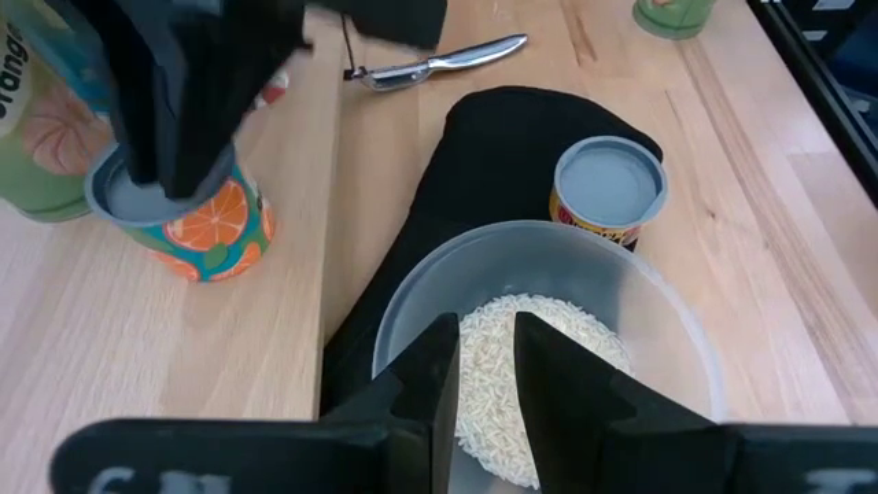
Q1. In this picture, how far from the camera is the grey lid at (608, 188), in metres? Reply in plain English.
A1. From the viewpoint of this photo, the grey lid at (608, 188) is 0.267 metres away.

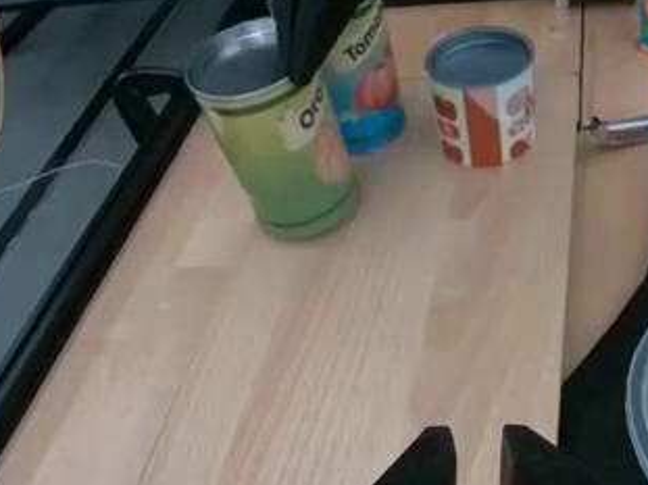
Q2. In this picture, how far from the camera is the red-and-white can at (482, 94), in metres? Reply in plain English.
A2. From the viewpoint of this photo, the red-and-white can at (482, 94) is 0.384 metres away.

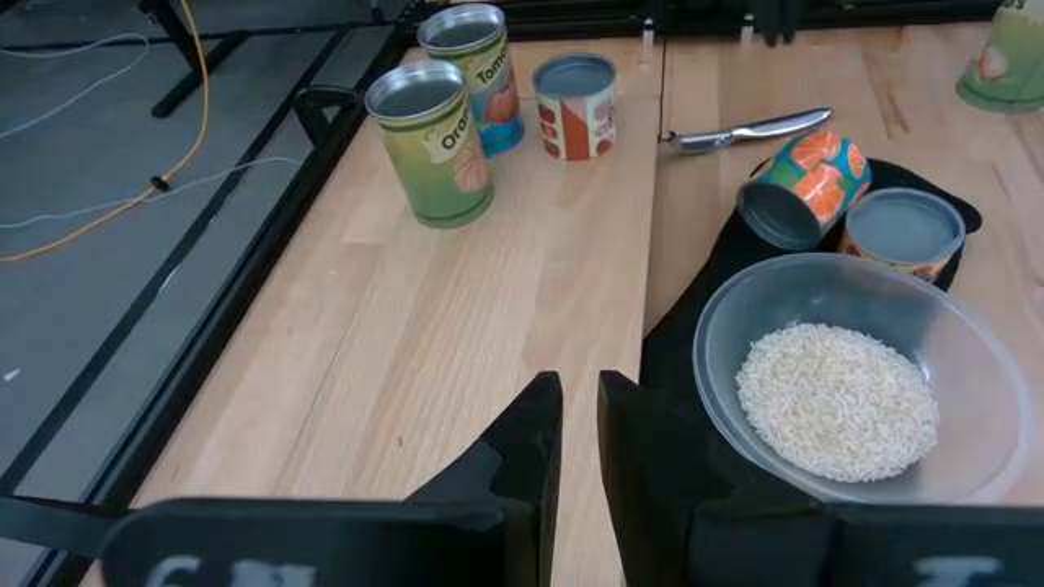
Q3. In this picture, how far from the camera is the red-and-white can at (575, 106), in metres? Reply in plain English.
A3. From the viewpoint of this photo, the red-and-white can at (575, 106) is 0.389 metres away.

